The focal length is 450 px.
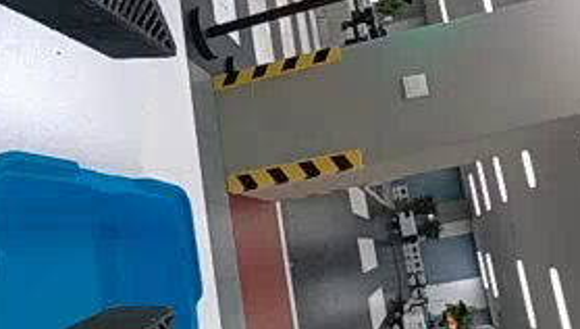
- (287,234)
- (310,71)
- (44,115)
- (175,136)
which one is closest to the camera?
(44,115)

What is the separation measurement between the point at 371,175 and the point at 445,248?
7209 millimetres

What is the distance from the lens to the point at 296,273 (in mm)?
3607

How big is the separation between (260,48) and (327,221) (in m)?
2.127

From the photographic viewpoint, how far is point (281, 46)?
4.689 metres

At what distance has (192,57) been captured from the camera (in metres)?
2.646

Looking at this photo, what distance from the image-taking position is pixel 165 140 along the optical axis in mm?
637

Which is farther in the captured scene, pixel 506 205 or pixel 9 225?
pixel 506 205

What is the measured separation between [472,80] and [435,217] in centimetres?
715.6

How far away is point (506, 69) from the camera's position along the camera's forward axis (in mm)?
2295

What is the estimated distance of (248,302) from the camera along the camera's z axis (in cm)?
264.0

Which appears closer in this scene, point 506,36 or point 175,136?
point 175,136

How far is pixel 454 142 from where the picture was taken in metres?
2.327

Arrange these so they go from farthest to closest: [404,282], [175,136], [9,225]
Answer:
[404,282] → [175,136] → [9,225]

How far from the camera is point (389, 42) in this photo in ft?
8.299

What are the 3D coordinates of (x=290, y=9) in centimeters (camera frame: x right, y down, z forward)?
(0.8, -92.0, 272.6)

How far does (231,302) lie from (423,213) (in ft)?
23.974

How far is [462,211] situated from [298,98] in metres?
7.515

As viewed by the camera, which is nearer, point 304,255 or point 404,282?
point 304,255

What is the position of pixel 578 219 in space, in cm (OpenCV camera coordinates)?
(311.1, 59.1, 451.7)

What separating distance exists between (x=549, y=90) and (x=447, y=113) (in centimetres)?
52.7

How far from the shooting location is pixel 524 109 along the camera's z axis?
2.227 meters

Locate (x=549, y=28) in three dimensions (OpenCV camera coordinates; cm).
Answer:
(137.5, -72.4, 226.5)
